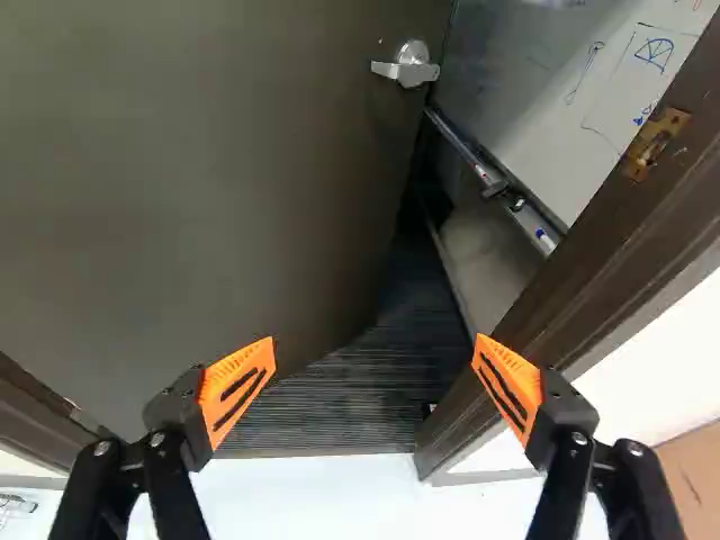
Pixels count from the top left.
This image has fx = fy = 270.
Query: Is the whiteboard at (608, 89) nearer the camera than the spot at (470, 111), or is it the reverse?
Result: The whiteboard at (608, 89)
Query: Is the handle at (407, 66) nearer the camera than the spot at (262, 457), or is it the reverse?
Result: The handle at (407, 66)
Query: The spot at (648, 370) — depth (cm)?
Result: 40.8 centimeters
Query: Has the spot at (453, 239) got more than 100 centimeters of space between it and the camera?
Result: Yes
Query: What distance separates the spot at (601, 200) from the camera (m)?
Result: 0.297 meters
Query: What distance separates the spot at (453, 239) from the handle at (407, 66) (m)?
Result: 1.291 meters
